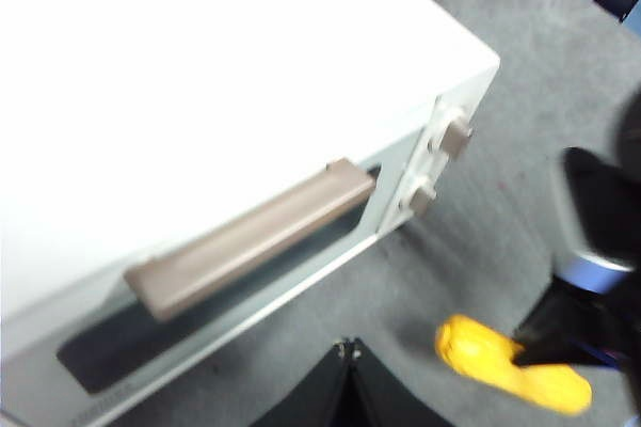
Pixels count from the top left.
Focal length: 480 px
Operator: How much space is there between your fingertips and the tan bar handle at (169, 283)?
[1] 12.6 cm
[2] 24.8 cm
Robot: 1
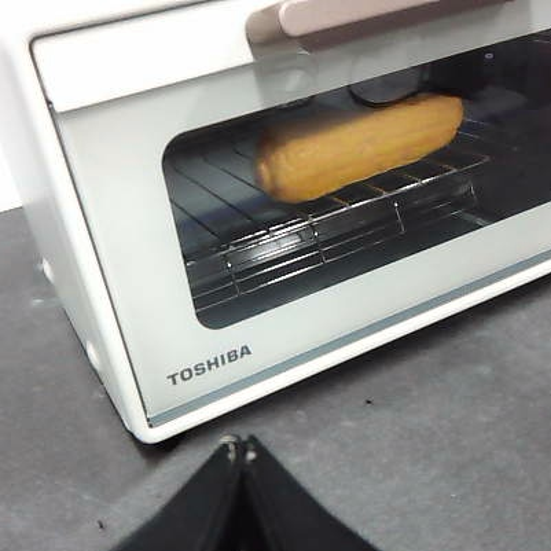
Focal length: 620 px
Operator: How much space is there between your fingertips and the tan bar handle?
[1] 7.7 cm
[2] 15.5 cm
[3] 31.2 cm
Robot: 2
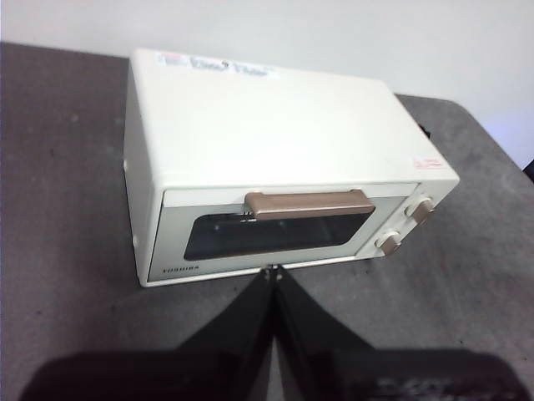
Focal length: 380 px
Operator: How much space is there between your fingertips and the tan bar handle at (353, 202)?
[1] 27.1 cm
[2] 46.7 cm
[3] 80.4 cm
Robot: 1
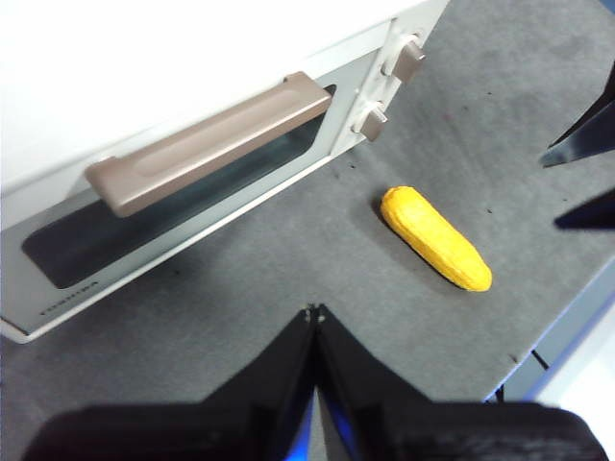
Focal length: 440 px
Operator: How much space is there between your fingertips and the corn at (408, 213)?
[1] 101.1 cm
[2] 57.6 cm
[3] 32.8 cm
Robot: 3
